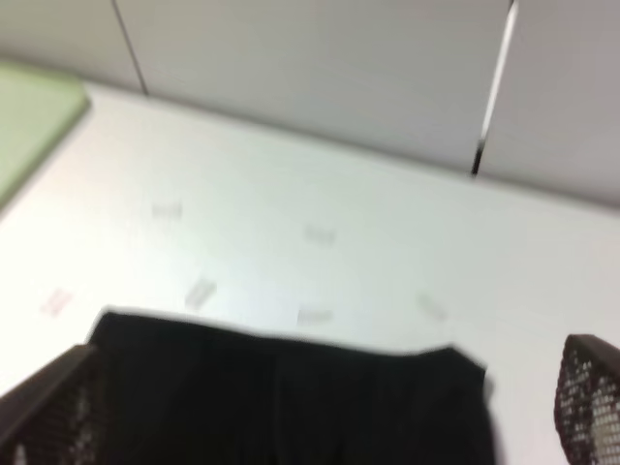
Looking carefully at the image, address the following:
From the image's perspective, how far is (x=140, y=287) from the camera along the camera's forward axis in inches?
20.89

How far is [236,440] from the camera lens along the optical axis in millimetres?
425

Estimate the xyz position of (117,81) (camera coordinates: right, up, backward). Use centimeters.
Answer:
(-22.4, 17.5, -68.7)

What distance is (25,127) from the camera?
0.654m

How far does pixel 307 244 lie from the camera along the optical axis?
54.9cm

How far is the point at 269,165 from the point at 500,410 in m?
0.319

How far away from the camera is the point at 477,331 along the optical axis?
492 mm

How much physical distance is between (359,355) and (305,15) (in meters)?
0.298

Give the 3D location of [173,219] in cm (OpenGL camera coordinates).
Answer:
(-13.4, 1.4, -57.4)

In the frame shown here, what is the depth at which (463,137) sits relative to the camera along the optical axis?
0.581 m

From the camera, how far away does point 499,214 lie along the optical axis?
56.1 cm

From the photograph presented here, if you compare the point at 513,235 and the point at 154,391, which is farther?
the point at 513,235

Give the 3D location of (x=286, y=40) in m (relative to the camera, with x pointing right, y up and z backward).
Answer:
(-0.024, 0.181, -0.555)

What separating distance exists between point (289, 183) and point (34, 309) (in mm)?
259

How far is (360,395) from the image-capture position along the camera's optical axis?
44.5 cm

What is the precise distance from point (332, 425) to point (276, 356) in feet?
0.235

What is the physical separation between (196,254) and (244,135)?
157 millimetres

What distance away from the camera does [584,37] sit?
1.496 feet

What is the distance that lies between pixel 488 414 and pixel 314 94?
1.122ft

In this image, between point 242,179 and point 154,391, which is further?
point 242,179
